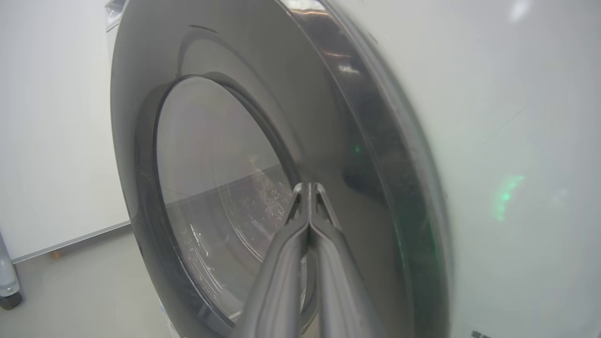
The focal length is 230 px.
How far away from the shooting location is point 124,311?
2.092ft

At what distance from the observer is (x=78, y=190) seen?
851 millimetres

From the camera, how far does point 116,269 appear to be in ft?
2.618

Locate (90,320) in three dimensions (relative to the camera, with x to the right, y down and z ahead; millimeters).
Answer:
(-577, 421, 600)

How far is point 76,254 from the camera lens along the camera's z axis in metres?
0.865

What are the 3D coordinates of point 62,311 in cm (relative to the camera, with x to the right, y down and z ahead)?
(-68.3, 41.3, 61.8)

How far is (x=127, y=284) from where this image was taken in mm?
733

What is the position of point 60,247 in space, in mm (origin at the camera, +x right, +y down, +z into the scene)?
(-922, 305, 843)

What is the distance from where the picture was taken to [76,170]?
2.736 feet

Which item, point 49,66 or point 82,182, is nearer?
point 49,66

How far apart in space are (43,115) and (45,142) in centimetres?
9.2

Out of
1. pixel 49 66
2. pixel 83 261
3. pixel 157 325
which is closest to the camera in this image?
pixel 157 325

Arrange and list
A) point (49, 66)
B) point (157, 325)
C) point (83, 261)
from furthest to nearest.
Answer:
point (83, 261)
point (49, 66)
point (157, 325)

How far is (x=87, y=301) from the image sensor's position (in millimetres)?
662

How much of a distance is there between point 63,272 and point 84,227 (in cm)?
17.4

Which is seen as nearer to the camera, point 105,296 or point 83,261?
point 105,296

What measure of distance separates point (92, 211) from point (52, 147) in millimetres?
278

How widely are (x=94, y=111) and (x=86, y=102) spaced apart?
0.038 metres

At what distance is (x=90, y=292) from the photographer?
695 mm

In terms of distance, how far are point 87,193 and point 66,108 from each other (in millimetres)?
325

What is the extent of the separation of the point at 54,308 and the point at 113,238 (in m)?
0.380

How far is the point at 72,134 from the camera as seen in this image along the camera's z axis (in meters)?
0.807
